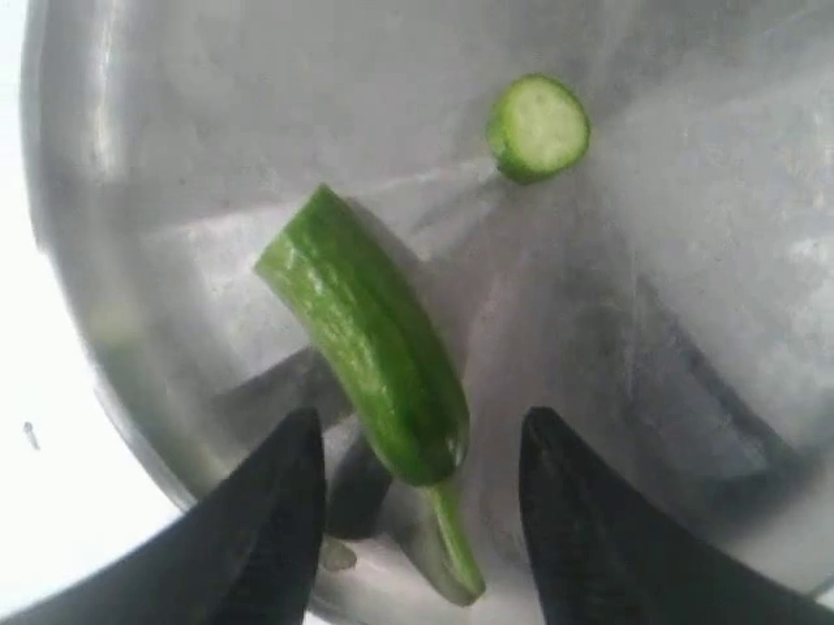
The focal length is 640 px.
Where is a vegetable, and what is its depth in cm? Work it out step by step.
Location: (540, 126)
Edges: (490, 147), (582, 105)
Apparent size = √((582 - 490)² + (147 - 105)²) = 101 px
True size ≈ 2.4 cm
Depth = focal length · true size / apparent size = 640 · 2.4 / 101 = 15.2 cm
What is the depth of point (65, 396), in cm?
15.1
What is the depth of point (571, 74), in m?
0.180
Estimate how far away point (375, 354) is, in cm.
13.6
